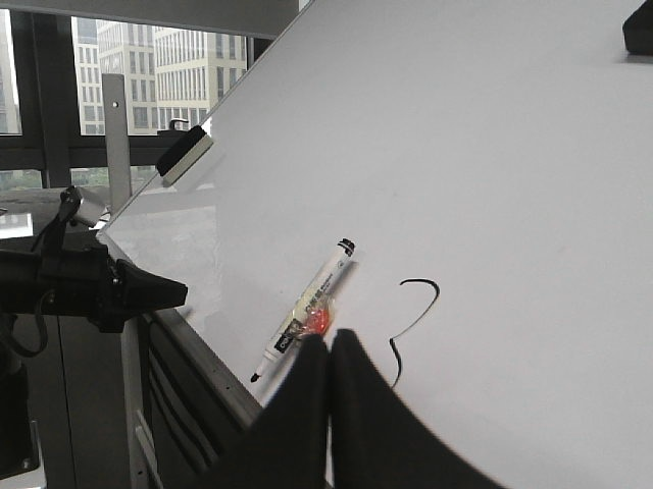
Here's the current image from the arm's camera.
viewer distance to point (366, 412) ... 0.078 m
can see the marker ... yes
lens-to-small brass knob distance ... no small brass knob in view
whiteboard in frame ... yes
